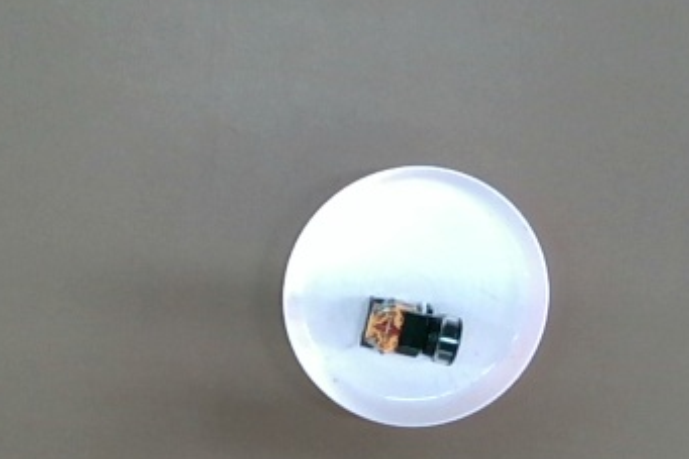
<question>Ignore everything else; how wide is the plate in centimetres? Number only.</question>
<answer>18.5</answer>
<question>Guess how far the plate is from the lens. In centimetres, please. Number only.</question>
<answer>54.9</answer>
